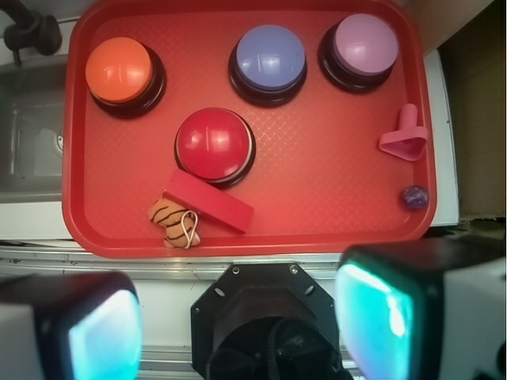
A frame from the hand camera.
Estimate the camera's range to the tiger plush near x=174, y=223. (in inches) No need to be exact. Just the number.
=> 10
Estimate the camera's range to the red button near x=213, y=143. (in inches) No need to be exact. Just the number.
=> 10
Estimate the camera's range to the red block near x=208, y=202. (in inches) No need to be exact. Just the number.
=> 10
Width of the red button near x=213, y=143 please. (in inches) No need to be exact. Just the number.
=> 3
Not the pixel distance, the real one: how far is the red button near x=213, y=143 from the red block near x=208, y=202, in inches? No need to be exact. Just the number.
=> 2
